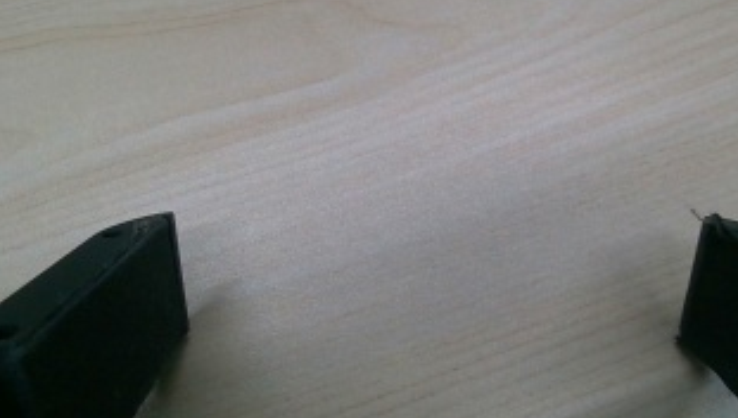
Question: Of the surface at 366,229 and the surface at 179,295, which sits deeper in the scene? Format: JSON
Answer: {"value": "surface at 366,229"}

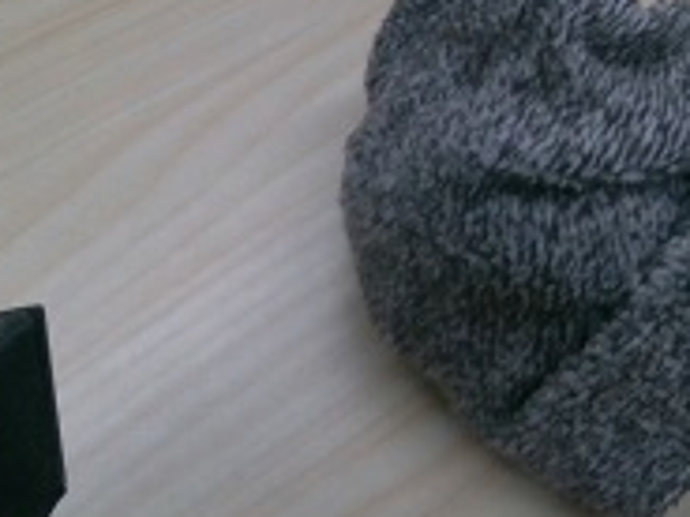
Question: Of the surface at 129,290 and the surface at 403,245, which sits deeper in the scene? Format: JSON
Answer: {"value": "surface at 129,290"}

